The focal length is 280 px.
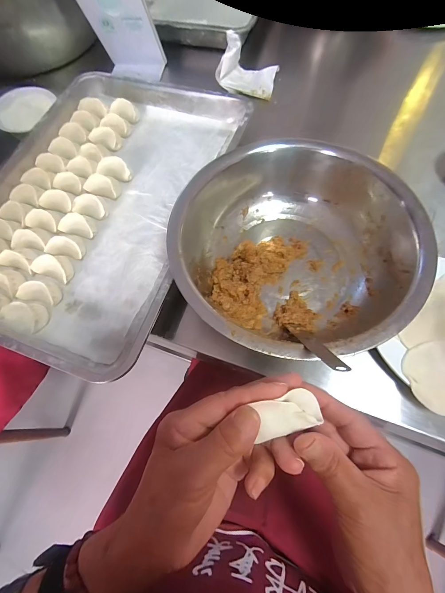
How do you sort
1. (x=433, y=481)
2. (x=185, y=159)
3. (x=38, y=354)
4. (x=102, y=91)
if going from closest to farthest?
1. (x=38, y=354)
2. (x=185, y=159)
3. (x=102, y=91)
4. (x=433, y=481)

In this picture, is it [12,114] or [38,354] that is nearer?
[38,354]

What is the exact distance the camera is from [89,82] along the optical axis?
0.508 metres

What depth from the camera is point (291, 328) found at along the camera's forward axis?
315mm

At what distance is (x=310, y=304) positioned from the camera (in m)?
0.364

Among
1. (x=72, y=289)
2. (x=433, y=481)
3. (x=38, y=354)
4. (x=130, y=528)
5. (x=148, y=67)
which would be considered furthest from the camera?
(x=433, y=481)

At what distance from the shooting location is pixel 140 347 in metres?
0.302

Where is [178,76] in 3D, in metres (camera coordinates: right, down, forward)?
(-0.109, -0.544, 0.689)

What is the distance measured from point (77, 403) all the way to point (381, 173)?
1.013 m

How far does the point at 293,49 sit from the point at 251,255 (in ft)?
2.226

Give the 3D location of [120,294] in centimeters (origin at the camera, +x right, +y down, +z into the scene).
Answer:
(-14.0, -0.2, 38.0)

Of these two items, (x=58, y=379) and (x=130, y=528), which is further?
(x=58, y=379)

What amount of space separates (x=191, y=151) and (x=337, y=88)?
0.528 m

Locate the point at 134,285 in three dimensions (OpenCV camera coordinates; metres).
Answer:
(-0.121, -0.016, 0.383)

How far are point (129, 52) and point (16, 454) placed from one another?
1121 mm

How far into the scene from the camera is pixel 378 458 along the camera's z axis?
194mm

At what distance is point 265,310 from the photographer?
1.185 ft

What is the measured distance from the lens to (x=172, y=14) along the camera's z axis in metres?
0.729

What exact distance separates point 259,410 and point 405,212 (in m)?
0.283

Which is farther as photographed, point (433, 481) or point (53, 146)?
point (433, 481)

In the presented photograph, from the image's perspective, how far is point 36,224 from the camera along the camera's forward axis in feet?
1.368

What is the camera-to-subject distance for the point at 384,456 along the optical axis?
0.194m

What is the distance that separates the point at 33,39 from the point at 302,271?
0.675 m
